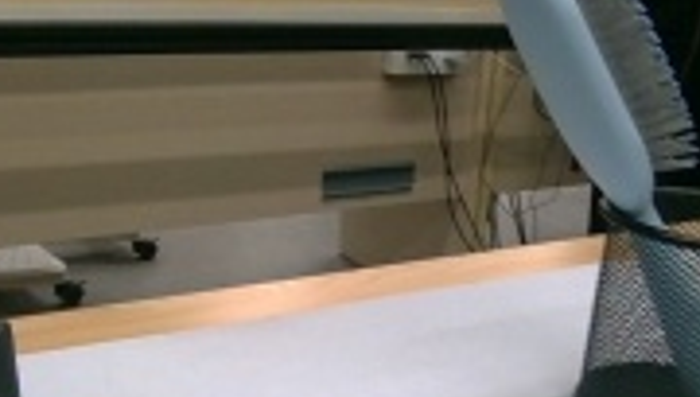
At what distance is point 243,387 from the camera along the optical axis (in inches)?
15.56

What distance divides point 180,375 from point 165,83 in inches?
44.37

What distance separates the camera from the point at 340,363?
16.71 inches

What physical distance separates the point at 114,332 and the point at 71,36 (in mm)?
690

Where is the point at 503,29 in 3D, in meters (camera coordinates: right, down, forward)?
(0.244, -0.265, 1.392)

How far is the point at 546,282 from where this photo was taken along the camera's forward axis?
0.553m

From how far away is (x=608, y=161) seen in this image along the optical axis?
0.329 metres

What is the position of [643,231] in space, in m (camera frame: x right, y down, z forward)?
(0.116, 0.014, 0.337)

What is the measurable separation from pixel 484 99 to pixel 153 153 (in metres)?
0.692

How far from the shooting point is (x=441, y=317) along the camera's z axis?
0.489 metres

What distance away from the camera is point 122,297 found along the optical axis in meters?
2.006

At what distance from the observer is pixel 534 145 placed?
1876mm

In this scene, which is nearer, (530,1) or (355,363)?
(530,1)

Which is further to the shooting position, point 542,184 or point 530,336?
point 542,184

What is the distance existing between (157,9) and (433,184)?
68.2cm

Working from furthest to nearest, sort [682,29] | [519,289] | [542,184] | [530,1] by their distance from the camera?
[542,184]
[682,29]
[519,289]
[530,1]

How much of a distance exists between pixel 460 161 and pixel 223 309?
1316 millimetres

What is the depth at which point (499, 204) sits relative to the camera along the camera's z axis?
1.885 m

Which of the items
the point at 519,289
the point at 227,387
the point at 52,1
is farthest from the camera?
the point at 52,1

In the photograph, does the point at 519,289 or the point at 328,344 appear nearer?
the point at 328,344

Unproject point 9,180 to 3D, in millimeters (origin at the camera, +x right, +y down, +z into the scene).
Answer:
(-565, -27, 1401)

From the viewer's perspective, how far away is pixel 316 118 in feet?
5.328

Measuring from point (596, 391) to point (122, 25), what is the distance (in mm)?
893
